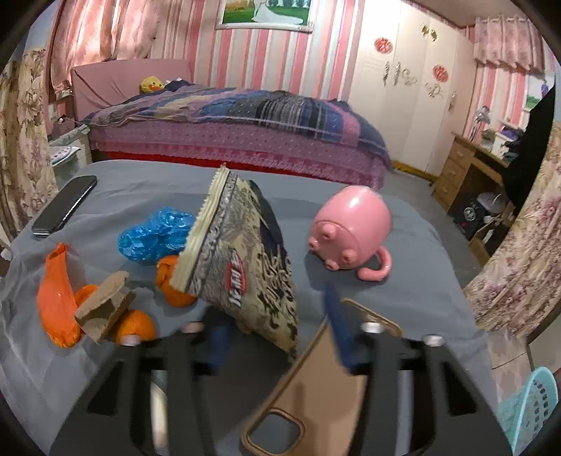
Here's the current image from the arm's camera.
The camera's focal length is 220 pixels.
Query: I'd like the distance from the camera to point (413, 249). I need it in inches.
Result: about 10.3 inches
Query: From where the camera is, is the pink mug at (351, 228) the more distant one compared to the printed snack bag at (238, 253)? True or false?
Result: true
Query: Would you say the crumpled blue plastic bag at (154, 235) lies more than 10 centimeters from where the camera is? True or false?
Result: true
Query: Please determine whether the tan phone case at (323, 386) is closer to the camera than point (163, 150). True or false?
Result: true
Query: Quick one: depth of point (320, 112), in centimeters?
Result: about 99.9 centimeters
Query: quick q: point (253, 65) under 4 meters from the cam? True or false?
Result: true
